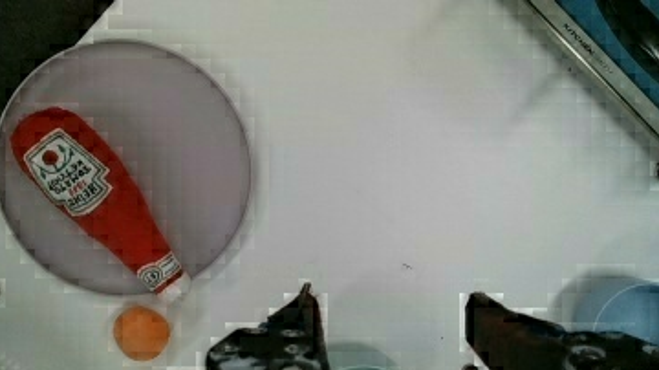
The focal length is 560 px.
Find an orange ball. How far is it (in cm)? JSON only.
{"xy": [141, 332], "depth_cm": 53.9}
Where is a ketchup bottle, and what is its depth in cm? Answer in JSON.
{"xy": [94, 195], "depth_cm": 50.3}
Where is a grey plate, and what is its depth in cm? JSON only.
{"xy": [191, 145], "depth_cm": 54.1}
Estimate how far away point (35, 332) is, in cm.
55.4
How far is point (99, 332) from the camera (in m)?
0.557
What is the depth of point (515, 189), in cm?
57.2
